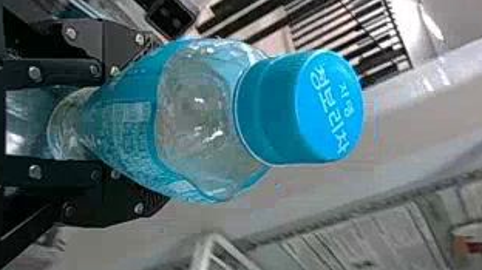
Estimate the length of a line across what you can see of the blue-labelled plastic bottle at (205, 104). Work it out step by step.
Physical size ~ 5.6 cm
Endpoints: (205, 39), (205, 201)
Size in the image = 201 - 39 = 162 px
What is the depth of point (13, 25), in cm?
10.2
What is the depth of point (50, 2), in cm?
25.2
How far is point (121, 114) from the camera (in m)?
0.114
